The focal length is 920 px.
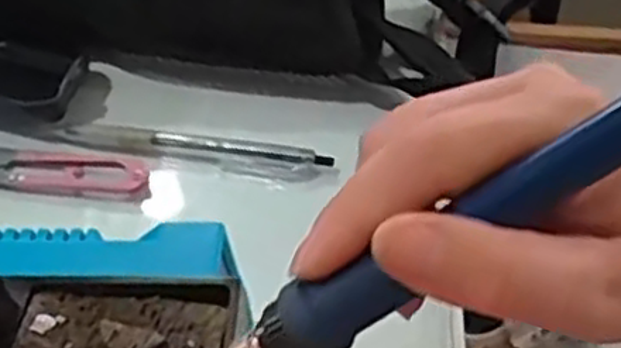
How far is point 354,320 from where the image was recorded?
23.1 cm

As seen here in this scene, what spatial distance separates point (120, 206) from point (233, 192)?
2.16 inches

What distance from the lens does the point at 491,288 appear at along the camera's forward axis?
206mm

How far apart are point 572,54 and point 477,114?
92.4 cm

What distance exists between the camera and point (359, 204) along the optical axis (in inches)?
8.70

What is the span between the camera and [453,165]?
0.216 m

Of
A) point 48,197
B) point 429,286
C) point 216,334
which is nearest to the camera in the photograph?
point 429,286

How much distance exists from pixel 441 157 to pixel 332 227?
0.104 feet

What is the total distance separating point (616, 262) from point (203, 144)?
279 mm

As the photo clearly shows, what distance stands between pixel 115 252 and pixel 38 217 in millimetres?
139

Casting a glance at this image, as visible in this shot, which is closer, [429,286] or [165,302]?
[429,286]

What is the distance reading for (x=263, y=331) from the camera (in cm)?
23.7

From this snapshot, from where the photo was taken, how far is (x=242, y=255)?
45.8 cm

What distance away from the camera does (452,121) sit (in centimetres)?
22.1

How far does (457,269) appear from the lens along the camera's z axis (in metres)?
0.206

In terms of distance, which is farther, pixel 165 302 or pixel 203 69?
pixel 203 69

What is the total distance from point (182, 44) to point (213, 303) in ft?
0.718

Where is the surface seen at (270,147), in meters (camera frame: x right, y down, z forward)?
(-0.020, -0.013, 0.461)

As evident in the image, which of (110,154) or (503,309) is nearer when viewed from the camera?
(503,309)

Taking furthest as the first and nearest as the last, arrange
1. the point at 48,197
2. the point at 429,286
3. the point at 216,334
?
the point at 48,197, the point at 216,334, the point at 429,286

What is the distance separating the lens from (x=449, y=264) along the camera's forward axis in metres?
0.206

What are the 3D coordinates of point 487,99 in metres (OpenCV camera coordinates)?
(0.044, -0.019, 0.227)

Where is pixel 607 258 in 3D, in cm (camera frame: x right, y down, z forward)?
(7.1, 2.0, 21.6)
